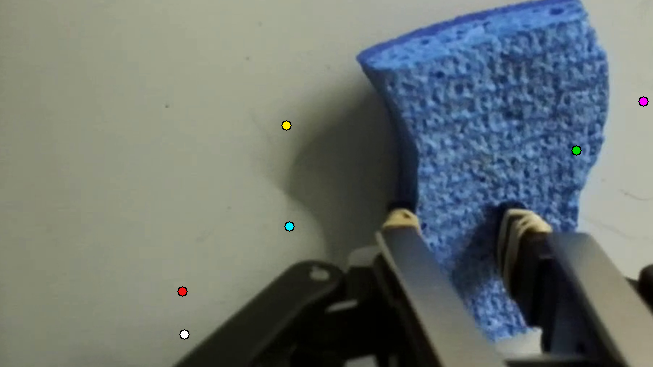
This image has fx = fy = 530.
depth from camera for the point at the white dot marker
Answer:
Estimated at 20.9 centimeters.
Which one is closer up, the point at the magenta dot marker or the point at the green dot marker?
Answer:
The closer one is the point at the green dot marker.
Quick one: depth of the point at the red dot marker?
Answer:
20.1 centimeters or so.
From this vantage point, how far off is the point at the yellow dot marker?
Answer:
About 17.2 centimeters.
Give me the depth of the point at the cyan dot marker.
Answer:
The camera is 18.9 centimeters from the point at the cyan dot marker.
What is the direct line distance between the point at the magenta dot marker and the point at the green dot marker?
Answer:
About 4.4 centimeters apart.
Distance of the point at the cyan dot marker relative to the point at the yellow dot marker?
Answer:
Looks like 3.7 centimeters.
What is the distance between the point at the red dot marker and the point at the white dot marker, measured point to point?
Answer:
The distance is about 2.0 centimeters.
